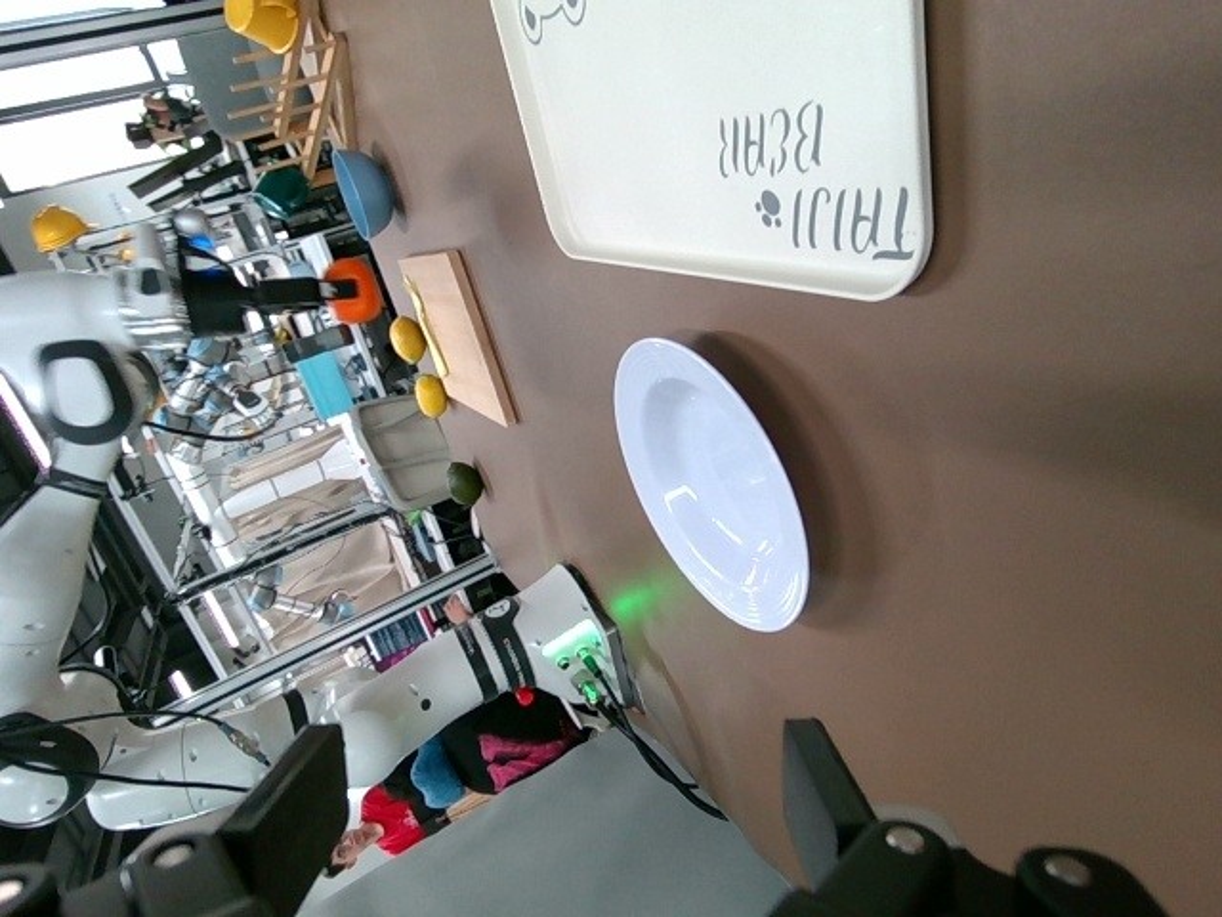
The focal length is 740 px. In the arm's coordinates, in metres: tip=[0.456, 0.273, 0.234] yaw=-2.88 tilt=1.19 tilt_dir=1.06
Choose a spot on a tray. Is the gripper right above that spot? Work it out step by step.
Tray: at (732, 142)
Spot straight below the gripper: (1185, 378)
Gap right in the image ≈ -0.239 m
Gap up in the image ≈ -0.015 m (as if seen from straight overhead; perspective puts the point's pixel above the landing spot)
Image right, in the arm's axes = (cos(yaw), sin(yaw)) = (cos(-2.88), sin(-2.88)) = (-0.966, -0.259)
Image up, in the arm's axes = (-sin(yaw), cos(yaw)) = (0.259, -0.966)
Move = gap right * image right + gap up * image up = -0.239 * (-0.966, -0.259) + (-0.015) * (0.259, -0.966) = (0.227, 0.076) m
Target = tip + move = (0.456, 0.273) + (0.227, 0.076) = (0.683, 0.349) m
Length of the move = sqrt(0.227^2 + 0.076^2) = 0.239 m
Lined up (within 0.02 m)? 0.239 >= 0.02, so no
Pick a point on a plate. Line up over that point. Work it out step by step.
Plate: at (707, 472)
Spot straight below the gripper: (1185, 378)
Gap right in the image ≈ -0.216 m
Gap up in the image ≈ -0.254 m
Image right, in the arm's axes = (cos(yaw), sin(yaw)) = (cos(-2.88), sin(-2.88)) = (-0.966, -0.259)
Image up, in the arm's axes = (-sin(yaw), cos(yaw)) = (0.259, -0.966)
Move = gap right * image right + gap up * image up = -0.216 * (-0.966, -0.259) + (-0.254) * (0.259, -0.966) = (0.143, 0.301) m
Target = tip + move = (0.456, 0.273) + (0.143, 0.301) = (0.599, 0.574) m
Length of the move = sqrt(0.143^2 + 0.301^2) = 0.333 m
Lined up before moving (within 0.02 m)? 0.333 >= 0.02, so no
